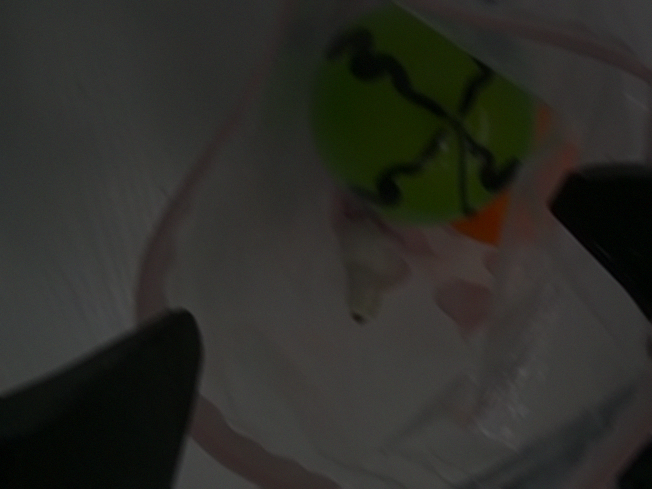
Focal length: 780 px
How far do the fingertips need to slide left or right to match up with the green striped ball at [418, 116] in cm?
0.6 cm left
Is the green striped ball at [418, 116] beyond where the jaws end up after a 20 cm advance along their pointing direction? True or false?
false
